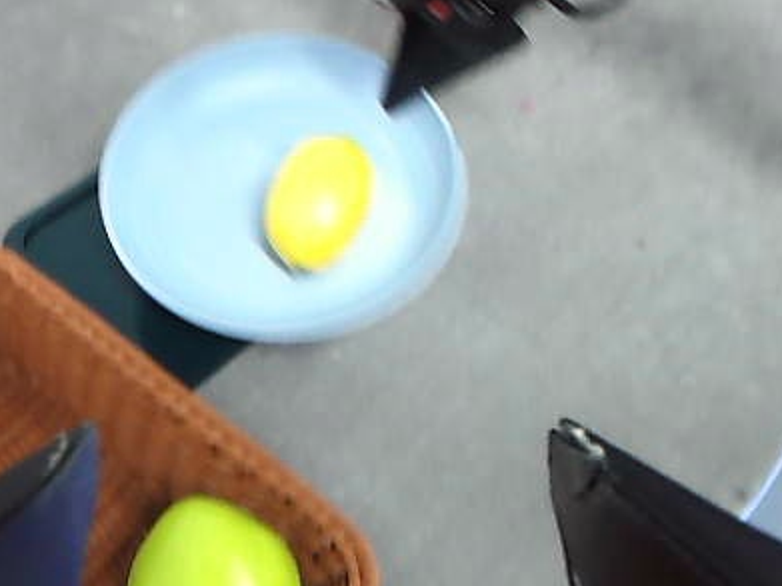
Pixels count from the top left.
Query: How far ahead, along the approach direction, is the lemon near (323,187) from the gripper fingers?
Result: About 400 mm
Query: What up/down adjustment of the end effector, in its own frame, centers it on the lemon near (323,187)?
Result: Down 69 mm
